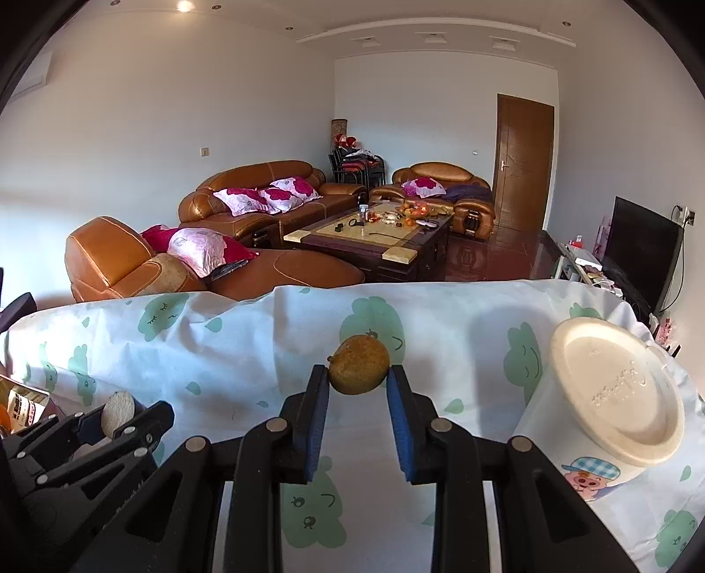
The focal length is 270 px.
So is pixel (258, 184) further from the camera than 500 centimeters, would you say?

no

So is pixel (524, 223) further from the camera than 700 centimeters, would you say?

no

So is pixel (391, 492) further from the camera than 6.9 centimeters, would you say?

yes

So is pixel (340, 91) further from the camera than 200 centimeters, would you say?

yes

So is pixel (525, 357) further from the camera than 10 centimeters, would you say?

yes

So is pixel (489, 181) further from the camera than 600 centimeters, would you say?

no

